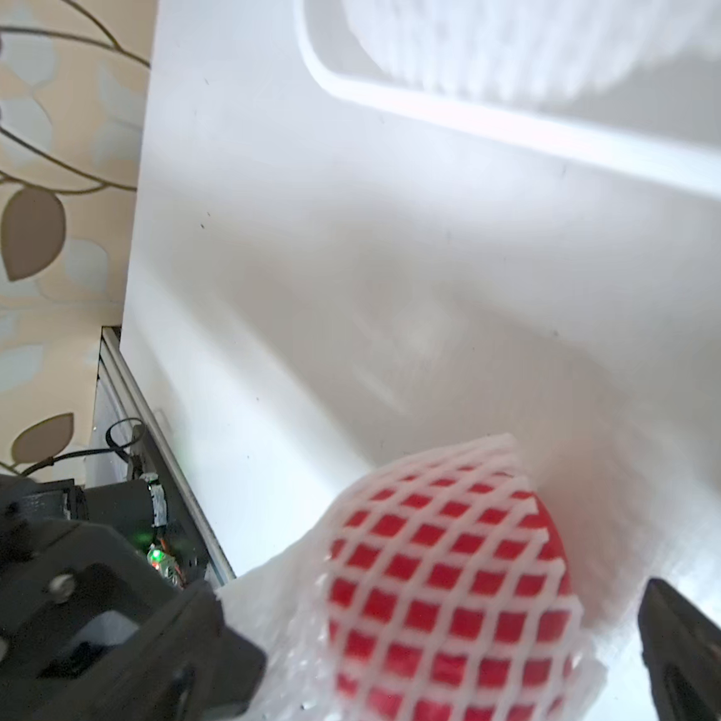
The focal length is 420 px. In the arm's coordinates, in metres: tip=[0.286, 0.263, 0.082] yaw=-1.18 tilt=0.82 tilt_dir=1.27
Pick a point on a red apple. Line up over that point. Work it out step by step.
Red apple: pixel (449, 584)
Spot straight below the gripper: (484, 567)
Offset right in the picture ≈ -0.005 m
Offset up in the picture ≈ -0.002 m
Picture right, in the arm's axes = (cos(yaw), sin(yaw)) = (cos(-1.18), sin(-1.18)) = (0.381, -0.925)
Picture up, in the arm's axes = (-sin(yaw), cos(yaw)) = (0.925, 0.381)
Move = offset right * picture right + offset up * picture up = -0.005 * (0.381, -0.925) + (-0.002) * (0.925, 0.381) = (-0.004, 0.004) m
Target = tip + move = (0.286, 0.263) + (-0.004, 0.004) = (0.282, 0.267) m
Length of the move = sqrt((-0.004)^2 + 0.004^2) = 0.006 m
Lined up before the move (within 0.02 m)? 0.006 < 0.02, so yes
